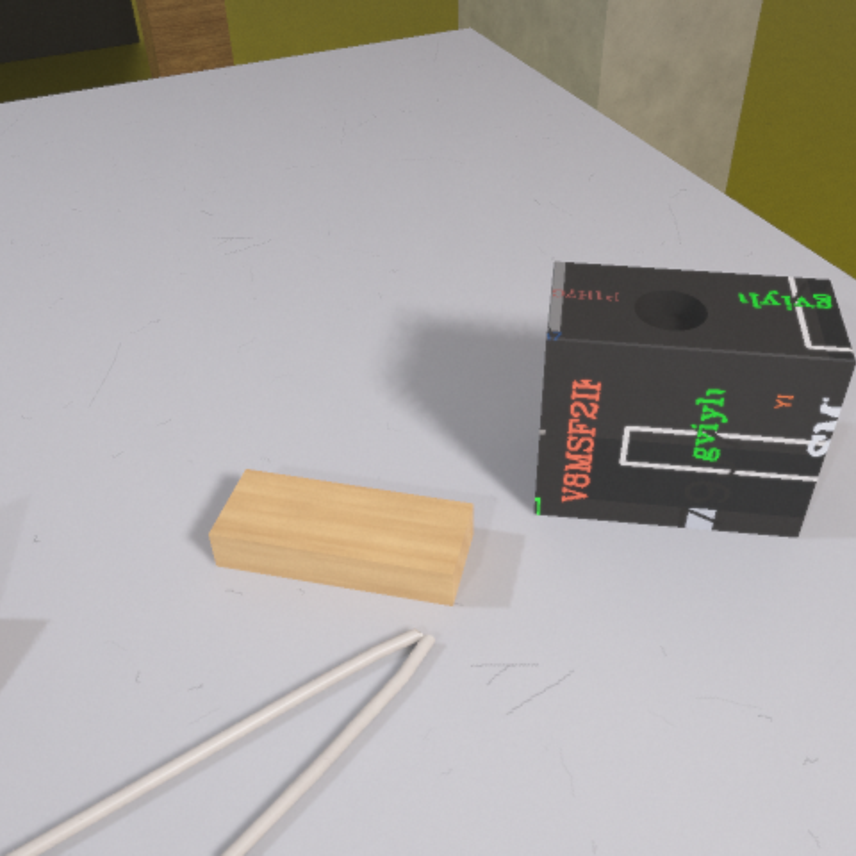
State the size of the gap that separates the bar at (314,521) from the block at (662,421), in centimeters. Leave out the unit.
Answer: 2
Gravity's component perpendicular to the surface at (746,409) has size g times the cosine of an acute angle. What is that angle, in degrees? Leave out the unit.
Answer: 90
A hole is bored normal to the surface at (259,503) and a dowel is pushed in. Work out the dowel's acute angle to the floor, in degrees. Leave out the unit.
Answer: 90
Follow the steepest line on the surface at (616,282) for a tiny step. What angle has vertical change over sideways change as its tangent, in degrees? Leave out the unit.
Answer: 0
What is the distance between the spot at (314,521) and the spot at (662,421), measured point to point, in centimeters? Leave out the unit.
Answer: 10
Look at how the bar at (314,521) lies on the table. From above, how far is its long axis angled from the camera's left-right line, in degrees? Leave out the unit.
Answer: 14
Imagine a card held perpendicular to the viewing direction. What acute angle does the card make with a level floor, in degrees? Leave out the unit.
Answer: 50
